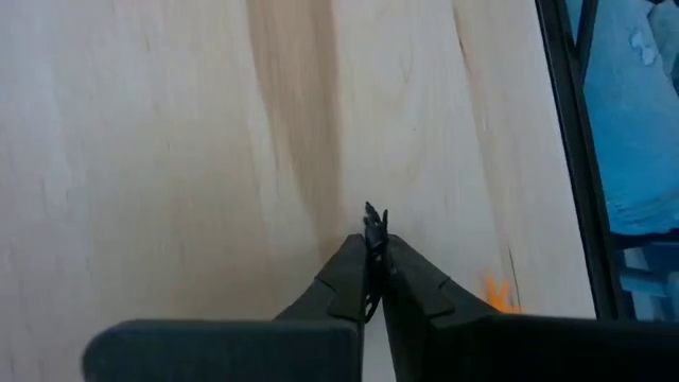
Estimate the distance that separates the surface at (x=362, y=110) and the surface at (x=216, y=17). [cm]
About 5.0 cm apart.
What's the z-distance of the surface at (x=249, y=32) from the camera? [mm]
Roughly 99 mm.
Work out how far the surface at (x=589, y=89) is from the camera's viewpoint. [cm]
Depth: 15.8 cm.
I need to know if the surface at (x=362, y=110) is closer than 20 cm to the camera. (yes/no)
yes
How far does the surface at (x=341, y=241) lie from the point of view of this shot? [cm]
It's about 10.7 cm away.
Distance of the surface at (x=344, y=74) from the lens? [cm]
11.0 cm, roughly.
